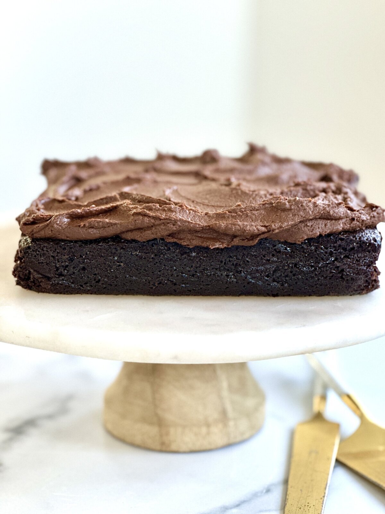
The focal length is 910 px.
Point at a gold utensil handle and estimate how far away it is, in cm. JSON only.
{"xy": [335, 385], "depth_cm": 58.4}
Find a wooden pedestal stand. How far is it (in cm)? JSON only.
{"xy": [184, 405], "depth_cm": 55.4}
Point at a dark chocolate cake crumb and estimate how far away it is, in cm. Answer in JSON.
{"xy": [203, 267], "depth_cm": 51.6}
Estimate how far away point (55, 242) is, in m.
0.514
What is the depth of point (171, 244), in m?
0.514
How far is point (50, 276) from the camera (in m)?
0.516
